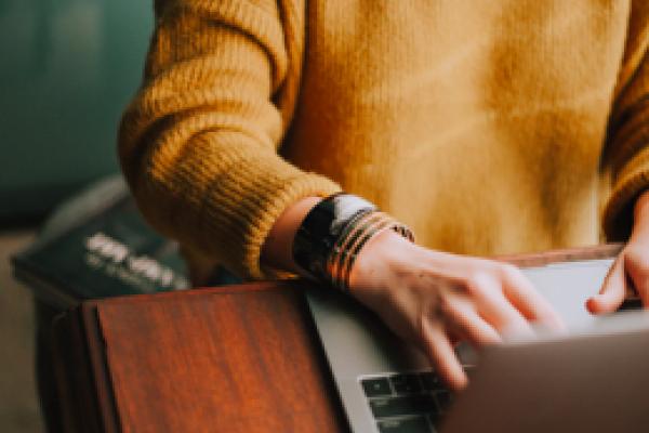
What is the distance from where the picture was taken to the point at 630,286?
1.85ft

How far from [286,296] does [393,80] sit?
0.31 m

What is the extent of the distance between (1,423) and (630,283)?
1.21 meters

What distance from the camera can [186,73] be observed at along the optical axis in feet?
2.18

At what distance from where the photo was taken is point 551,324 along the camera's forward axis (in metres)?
0.49

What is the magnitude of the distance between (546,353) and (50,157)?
160 cm

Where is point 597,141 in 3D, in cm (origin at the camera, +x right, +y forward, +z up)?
(30, 84, 8)

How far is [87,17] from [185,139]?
1.10m

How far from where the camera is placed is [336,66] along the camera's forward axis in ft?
2.45

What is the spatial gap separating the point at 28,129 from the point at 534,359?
62.0 inches

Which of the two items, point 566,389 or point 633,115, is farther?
point 633,115

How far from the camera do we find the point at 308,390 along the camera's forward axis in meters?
0.47

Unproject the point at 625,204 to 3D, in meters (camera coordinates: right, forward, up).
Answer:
(0.27, 0.70, 0.01)

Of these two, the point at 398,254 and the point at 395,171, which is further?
the point at 395,171

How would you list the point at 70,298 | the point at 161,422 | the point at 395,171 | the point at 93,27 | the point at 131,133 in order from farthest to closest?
the point at 93,27
the point at 70,298
the point at 395,171
the point at 131,133
the point at 161,422

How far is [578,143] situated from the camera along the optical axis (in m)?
0.84

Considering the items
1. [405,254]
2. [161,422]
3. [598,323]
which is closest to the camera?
[598,323]

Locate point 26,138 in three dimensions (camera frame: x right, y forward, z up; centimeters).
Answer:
(-64, 168, 17)

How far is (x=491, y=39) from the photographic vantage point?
31.4 inches

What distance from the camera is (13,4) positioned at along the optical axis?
61.3 inches

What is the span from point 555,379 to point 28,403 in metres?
1.34

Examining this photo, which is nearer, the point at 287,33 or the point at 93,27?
the point at 287,33

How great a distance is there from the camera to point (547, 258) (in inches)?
23.5
